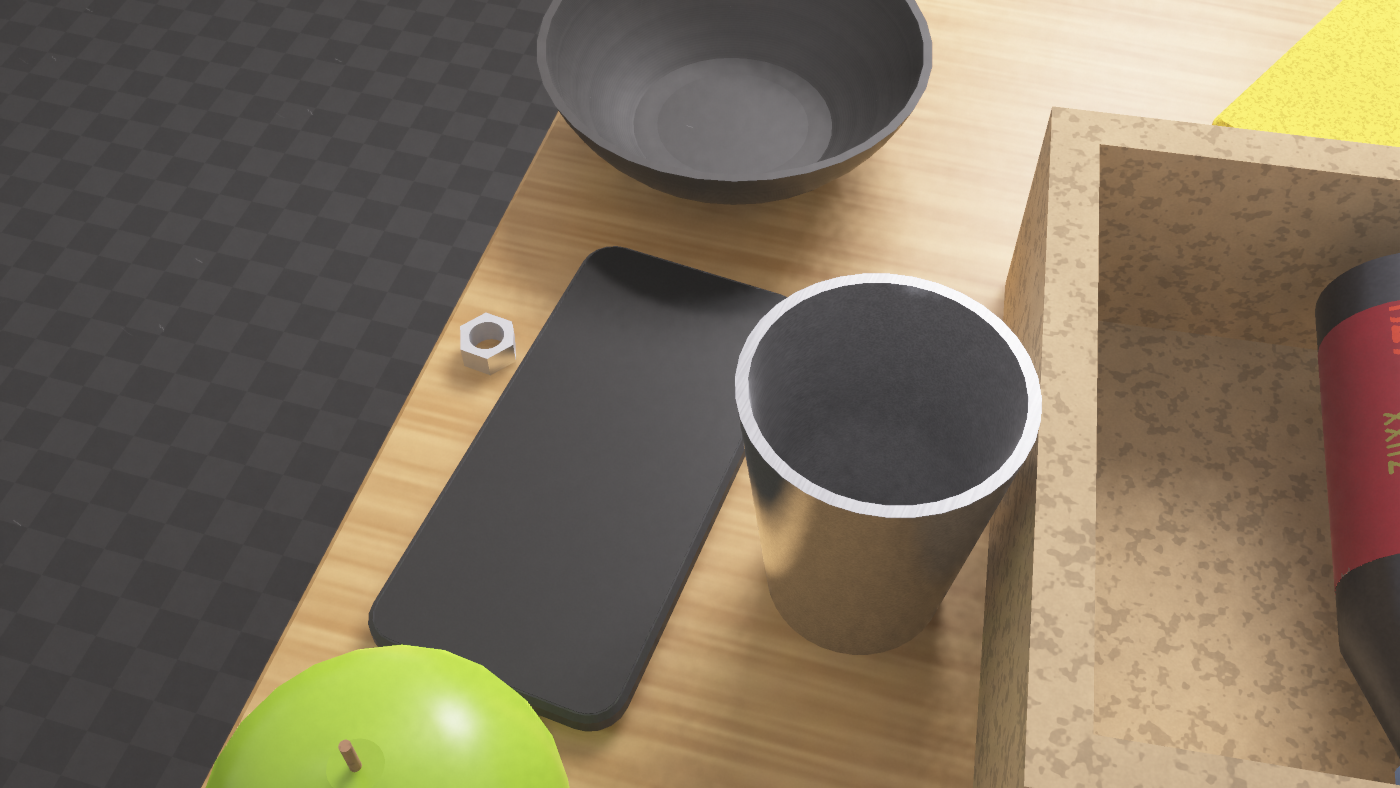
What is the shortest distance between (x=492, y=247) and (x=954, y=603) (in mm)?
192

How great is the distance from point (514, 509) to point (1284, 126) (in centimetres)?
26.9

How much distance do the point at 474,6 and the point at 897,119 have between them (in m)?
1.433

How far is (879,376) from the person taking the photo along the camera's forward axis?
0.354 metres

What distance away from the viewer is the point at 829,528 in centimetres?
30.4

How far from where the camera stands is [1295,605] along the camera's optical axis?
0.372 m

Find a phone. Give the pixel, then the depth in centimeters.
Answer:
[585, 490], 38.9 centimeters

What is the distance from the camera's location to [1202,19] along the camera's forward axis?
0.527 meters

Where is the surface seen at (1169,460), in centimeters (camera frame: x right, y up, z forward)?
(13.7, -1.9, 40.1)

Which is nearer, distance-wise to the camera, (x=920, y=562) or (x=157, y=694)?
(x=920, y=562)

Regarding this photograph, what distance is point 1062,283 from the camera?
0.346 m

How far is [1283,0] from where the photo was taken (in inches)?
21.01

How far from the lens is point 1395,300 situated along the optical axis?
1.164 feet

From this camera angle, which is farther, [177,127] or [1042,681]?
[177,127]

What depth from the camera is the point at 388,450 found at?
0.407 meters

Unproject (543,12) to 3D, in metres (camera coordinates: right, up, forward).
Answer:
(-0.200, 0.487, 1.754)

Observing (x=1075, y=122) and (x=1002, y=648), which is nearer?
(x=1002, y=648)

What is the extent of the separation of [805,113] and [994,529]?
182mm

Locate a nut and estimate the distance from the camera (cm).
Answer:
(481, 333), 42.9 cm
